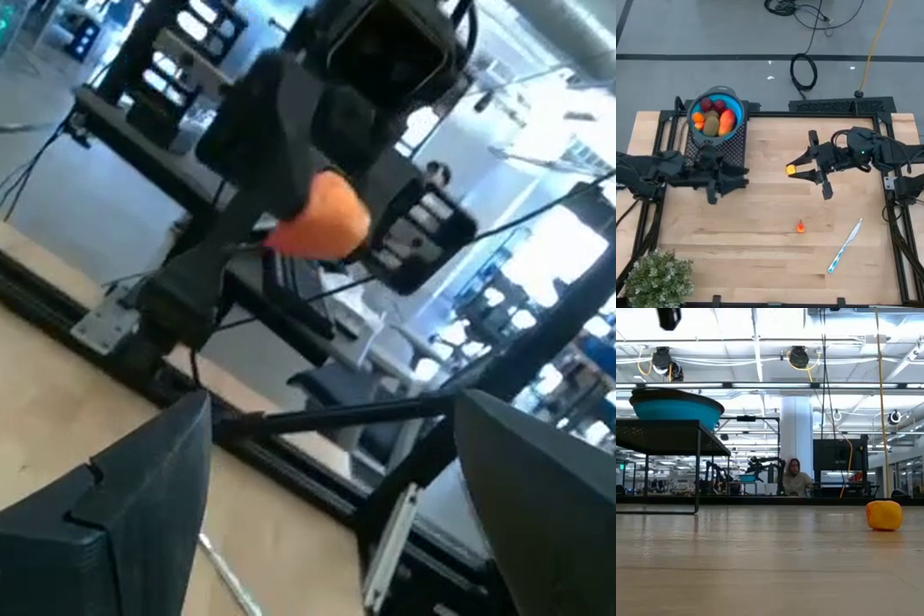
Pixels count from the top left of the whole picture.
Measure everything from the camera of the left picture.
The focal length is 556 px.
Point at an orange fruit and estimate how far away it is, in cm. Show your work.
Pixel: (320, 216)
Opposite edges: (301, 257), (353, 189)
Size in pixels = √((353 - 301)² + (257 - 189)²) = 86 px
Actual size ≈ 3.0 cm
Depth = focal length · actual size / size in pixels = 556 · 3.0 / 86 = 19.4 cm
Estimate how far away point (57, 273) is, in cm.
75.6
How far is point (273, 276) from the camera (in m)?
1.06
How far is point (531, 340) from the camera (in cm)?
62.0
